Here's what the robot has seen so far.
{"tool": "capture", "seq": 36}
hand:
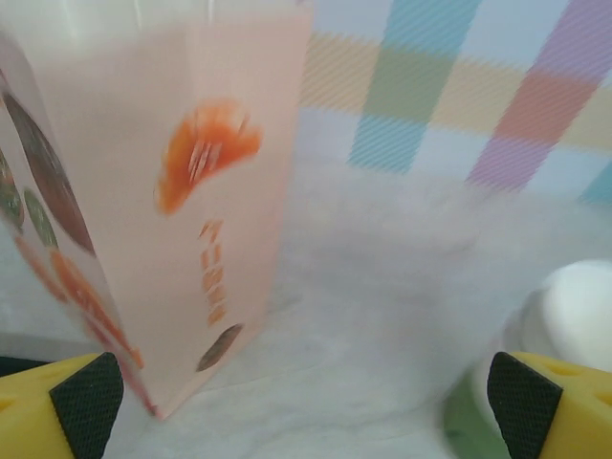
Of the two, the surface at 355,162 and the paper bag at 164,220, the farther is the surface at 355,162.
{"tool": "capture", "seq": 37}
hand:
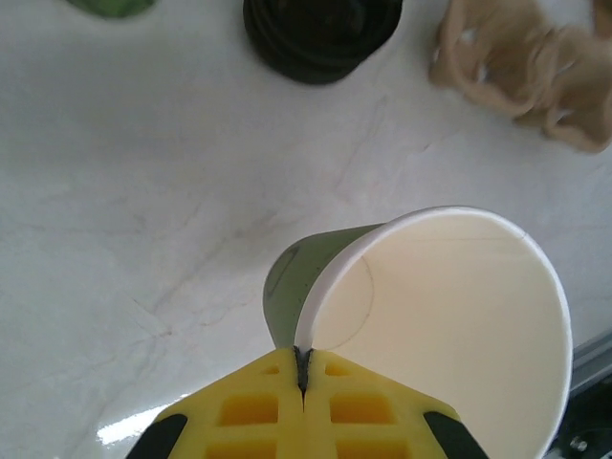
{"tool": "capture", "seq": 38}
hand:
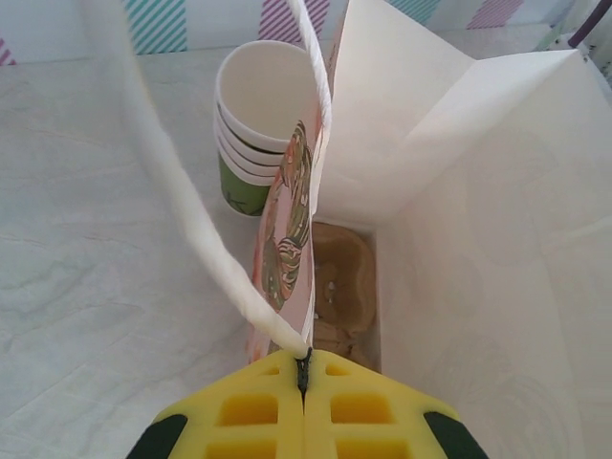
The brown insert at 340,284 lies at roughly 0.332 meters from the camera.
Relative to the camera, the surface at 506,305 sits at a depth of 0.186 meters.
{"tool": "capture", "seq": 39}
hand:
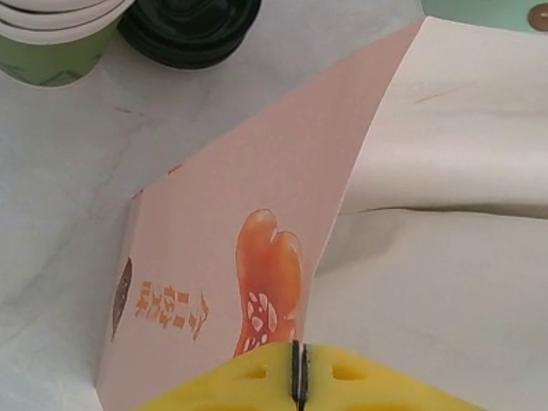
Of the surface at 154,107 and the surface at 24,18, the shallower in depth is the surface at 24,18.
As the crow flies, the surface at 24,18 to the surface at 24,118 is 0.118 meters.
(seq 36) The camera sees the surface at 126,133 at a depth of 0.123 meters.
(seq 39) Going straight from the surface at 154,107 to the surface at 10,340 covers 0.156 meters.
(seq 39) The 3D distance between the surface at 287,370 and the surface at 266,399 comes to 0.008 meters.
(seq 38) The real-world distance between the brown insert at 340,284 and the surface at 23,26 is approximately 0.387 meters.
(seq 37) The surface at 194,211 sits 0.244 meters from the camera.
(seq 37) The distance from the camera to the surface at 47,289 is 0.213 meters.
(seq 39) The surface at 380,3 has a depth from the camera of 0.426 meters.
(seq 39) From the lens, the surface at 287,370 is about 0.081 meters away.
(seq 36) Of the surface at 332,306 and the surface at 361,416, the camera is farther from the surface at 332,306.
